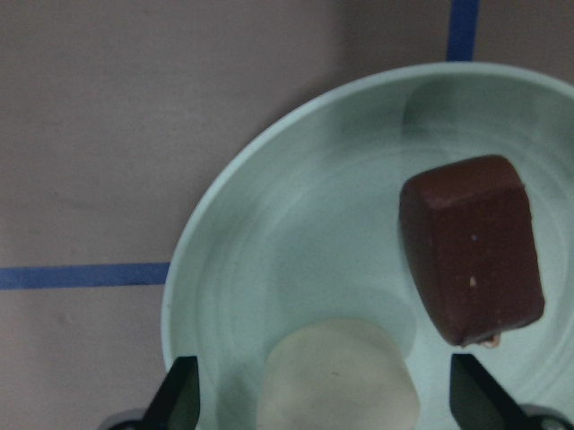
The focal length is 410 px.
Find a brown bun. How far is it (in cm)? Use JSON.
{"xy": [471, 245], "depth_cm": 12.5}
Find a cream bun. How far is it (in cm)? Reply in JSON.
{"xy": [336, 376], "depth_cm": 14.5}
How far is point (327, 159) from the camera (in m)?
0.15
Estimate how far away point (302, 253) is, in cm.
16.9
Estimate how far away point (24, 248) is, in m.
0.17
